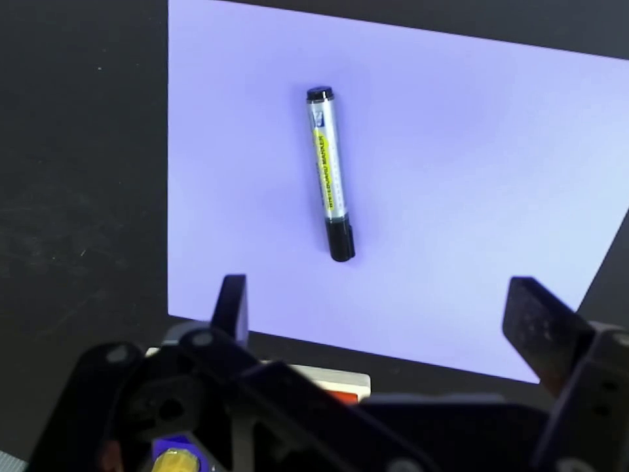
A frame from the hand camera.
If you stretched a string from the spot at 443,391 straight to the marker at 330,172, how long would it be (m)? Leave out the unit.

0.237

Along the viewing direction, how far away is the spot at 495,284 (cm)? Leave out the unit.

38.2

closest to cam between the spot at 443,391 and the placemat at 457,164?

placemat at 457,164

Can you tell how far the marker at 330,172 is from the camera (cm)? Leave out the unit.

33.3

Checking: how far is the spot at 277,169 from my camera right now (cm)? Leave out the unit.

35.3

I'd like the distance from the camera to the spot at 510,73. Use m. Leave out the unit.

0.311

